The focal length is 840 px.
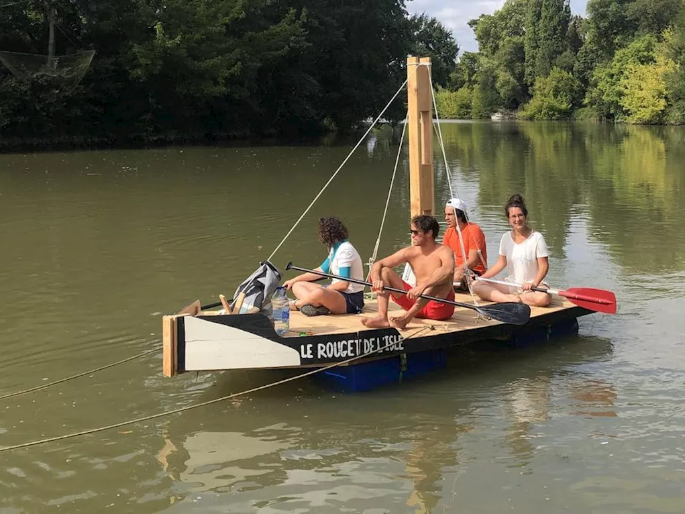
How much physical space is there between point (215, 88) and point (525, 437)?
38.0 m

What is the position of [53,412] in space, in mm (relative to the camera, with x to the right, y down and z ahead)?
(-2317, 1246, 6827)

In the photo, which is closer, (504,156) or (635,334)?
(635,334)

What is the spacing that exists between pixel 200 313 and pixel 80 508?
240 centimetres

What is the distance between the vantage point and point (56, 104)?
123ft

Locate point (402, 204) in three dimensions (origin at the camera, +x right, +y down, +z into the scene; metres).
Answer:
(1.36, -1.20, 19.06)

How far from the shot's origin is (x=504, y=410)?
672 centimetres

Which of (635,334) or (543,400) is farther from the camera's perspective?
(635,334)

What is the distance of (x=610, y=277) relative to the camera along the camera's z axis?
1129cm

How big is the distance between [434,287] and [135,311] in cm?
389

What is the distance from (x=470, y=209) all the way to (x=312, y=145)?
26086mm

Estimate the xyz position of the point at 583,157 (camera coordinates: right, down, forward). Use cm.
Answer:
(956, -395, 3302)

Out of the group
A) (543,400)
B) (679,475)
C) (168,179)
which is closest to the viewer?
(679,475)

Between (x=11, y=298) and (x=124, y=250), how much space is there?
3144 millimetres

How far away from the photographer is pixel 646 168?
27.1 meters

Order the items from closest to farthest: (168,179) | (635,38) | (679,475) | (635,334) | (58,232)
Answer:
(679,475)
(635,334)
(58,232)
(168,179)
(635,38)

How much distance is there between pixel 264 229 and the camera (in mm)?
15406

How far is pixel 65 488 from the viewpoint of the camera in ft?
18.2

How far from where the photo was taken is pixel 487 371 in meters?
7.64

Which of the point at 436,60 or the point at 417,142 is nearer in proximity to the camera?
the point at 417,142

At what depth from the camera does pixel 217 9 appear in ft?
137

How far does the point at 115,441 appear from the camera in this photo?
626 centimetres

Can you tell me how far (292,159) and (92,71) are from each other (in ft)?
42.0
